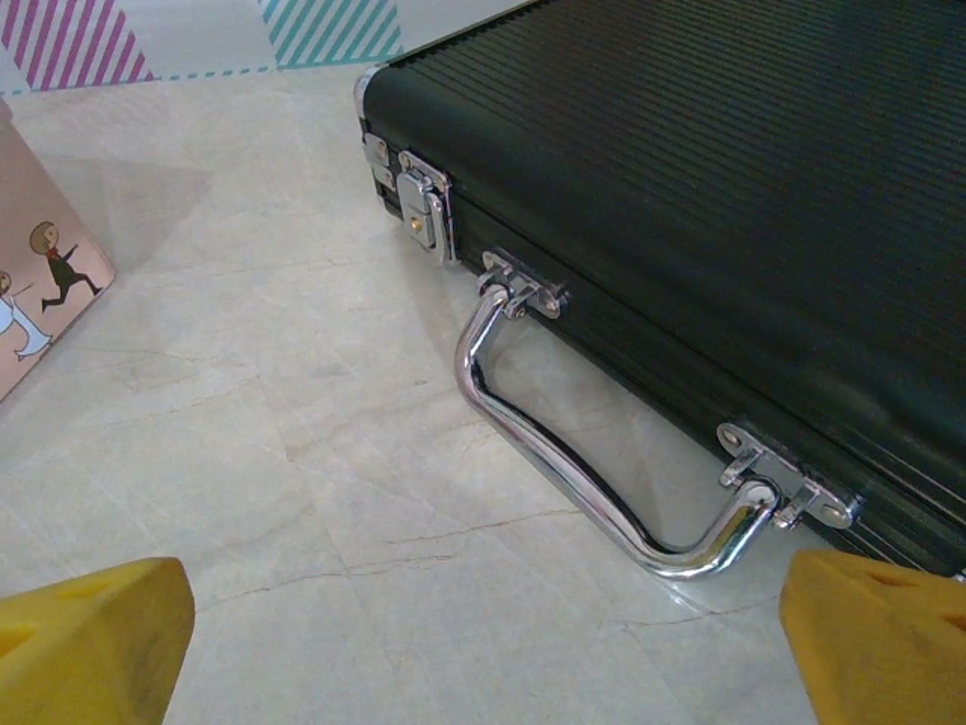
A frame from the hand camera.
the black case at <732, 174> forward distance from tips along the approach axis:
0.100 meters
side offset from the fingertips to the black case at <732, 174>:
0.068 meters right
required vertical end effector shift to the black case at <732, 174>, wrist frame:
0.048 meters up
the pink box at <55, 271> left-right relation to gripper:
left
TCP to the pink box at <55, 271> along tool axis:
0.151 meters
